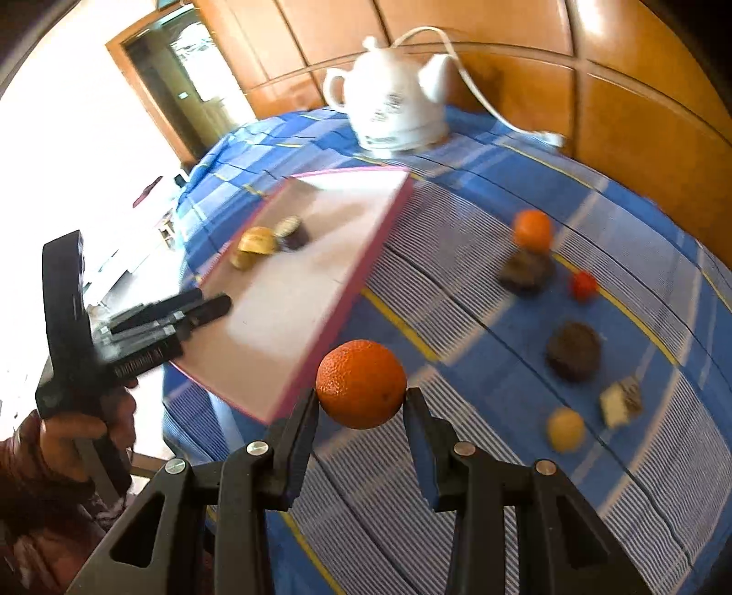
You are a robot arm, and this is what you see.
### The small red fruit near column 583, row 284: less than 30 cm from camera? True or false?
true

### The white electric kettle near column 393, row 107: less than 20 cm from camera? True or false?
false

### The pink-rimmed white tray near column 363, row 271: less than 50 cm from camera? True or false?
true

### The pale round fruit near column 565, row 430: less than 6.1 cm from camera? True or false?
false

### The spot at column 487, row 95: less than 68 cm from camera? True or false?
true

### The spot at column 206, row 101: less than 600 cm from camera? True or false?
true

